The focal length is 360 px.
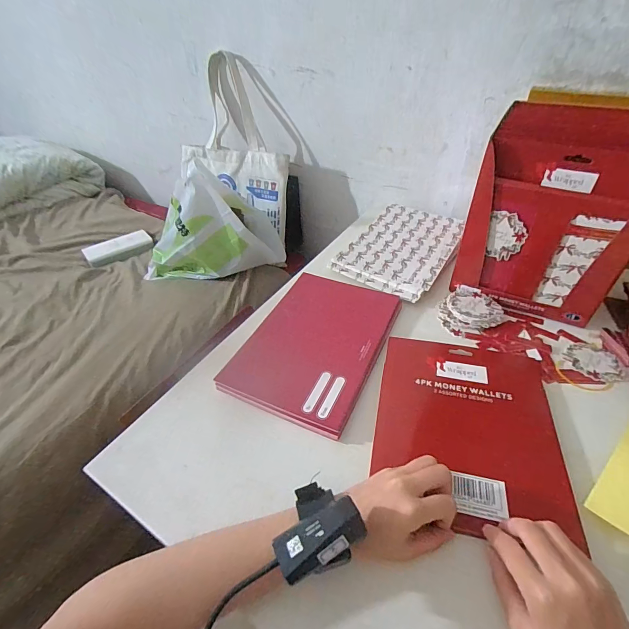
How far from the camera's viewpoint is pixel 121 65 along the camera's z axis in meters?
1.08

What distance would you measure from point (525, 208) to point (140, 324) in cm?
70.3

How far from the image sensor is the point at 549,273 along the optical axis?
0.51 meters

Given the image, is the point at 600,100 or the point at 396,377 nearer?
the point at 396,377

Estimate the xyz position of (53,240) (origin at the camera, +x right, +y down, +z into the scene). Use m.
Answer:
(-0.755, -0.215, 1.031)

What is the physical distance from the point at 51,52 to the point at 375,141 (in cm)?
118.5

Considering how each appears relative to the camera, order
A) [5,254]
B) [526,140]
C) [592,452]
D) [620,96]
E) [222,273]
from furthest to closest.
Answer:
1. [5,254]
2. [222,273]
3. [620,96]
4. [526,140]
5. [592,452]

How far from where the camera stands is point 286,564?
0.26m

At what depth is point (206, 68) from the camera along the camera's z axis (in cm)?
88.5

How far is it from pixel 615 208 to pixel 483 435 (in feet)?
1.03

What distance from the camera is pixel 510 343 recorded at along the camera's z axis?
0.51m

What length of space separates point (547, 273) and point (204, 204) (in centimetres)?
62.6

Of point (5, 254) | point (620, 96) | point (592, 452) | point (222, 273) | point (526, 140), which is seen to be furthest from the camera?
point (5, 254)

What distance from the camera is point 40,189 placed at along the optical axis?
116.9 cm

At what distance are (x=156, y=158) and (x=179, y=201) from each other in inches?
22.43

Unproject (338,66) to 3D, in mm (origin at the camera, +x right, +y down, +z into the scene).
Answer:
(50, -525, 755)

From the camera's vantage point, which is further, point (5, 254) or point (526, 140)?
point (5, 254)

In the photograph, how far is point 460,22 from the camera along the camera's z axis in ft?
1.98

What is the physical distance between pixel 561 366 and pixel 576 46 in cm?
49.3

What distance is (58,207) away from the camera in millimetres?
1166

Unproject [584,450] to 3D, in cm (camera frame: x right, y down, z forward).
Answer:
(29.1, 14.6, 38.4)

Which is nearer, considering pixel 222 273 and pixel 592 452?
pixel 592 452

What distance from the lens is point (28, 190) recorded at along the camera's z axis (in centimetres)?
114.2
